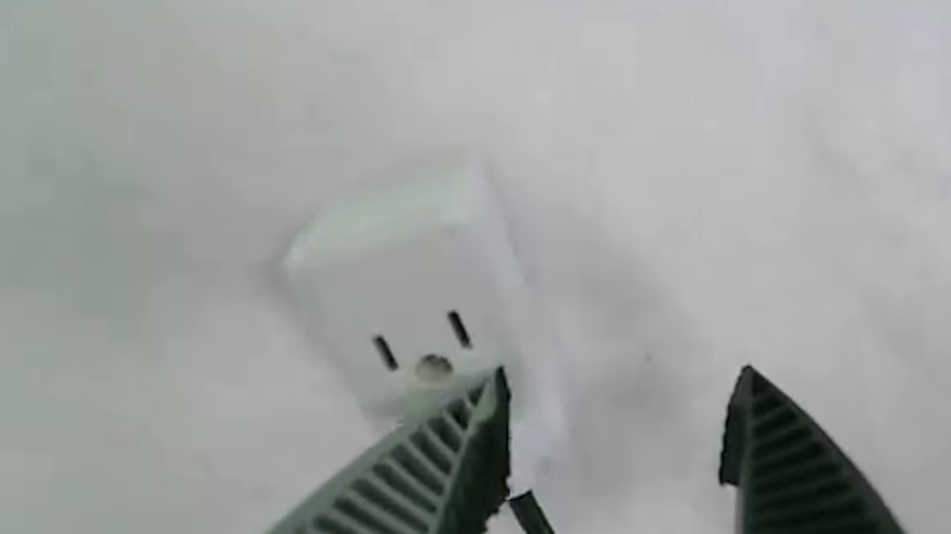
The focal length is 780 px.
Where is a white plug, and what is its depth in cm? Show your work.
Pixel: (403, 275)
Endpoints: (349, 379), (535, 305)
Span in the image = sqrt((535 - 349)^2 + (379 - 305)^2) = 200 px
Real span: about 3.3 cm
Distance = focal length * real span / span in the image = 780 * 3.3 / 200 = 12.9 cm
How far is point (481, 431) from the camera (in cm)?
11.3
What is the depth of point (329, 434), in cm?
13.6
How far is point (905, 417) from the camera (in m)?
0.13
